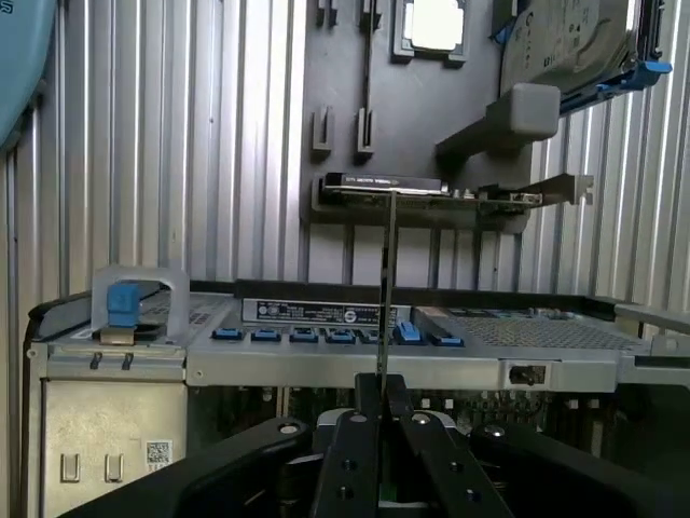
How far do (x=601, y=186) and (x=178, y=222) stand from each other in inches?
15.41

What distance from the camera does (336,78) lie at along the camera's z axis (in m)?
0.359

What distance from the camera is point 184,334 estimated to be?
0.748 feet

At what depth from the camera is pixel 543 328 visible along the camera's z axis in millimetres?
305

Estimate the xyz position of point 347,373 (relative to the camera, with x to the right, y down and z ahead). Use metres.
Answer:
(0.002, 0.055, 0.212)

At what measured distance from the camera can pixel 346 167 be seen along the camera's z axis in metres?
0.364

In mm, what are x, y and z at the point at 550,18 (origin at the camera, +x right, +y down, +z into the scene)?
(148, -175, 300)

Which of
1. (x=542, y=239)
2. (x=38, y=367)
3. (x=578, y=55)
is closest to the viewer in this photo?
(x=38, y=367)

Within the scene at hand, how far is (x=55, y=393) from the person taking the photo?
200 millimetres

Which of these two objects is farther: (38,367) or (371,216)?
(371,216)

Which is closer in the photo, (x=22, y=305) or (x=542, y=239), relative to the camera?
(x=22, y=305)

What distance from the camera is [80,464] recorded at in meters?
0.204

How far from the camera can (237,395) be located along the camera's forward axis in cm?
34.2

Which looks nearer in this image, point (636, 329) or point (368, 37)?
point (636, 329)

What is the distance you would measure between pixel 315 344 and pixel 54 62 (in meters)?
0.319

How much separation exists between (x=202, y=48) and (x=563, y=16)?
0.907 ft

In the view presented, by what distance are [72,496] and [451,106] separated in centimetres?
37.7

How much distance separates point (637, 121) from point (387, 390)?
1.384 feet

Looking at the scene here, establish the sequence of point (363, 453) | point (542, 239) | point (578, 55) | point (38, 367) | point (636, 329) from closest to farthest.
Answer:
1. point (363, 453)
2. point (38, 367)
3. point (578, 55)
4. point (636, 329)
5. point (542, 239)

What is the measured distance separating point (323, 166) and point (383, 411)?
0.270 metres

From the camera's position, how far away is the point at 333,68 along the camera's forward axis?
358mm

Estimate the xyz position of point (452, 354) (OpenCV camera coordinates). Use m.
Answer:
(0.057, 0.048, 0.224)

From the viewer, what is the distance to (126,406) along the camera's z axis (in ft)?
0.670
